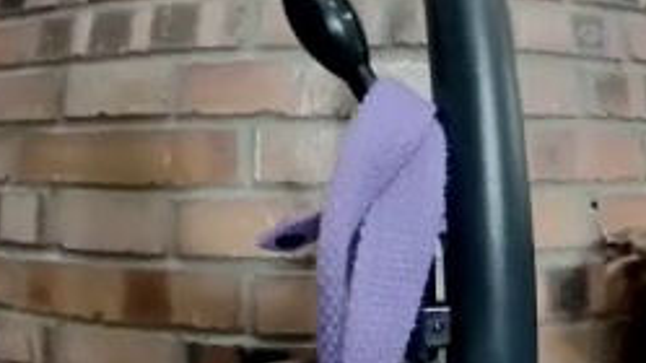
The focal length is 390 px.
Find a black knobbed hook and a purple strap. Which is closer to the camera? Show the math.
Black knobbed hook: pixel (328, 29), depth ≈ 11.6 cm
Purple strap: pixel (372, 278), depth ≈ 9.4 cm
Compare the depths: 9.4 < 11.6
Answer: purple strap
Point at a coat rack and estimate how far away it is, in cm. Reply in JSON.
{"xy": [463, 149], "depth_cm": 10.9}
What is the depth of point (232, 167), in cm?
32.9
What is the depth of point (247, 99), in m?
0.34
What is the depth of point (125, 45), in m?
0.34
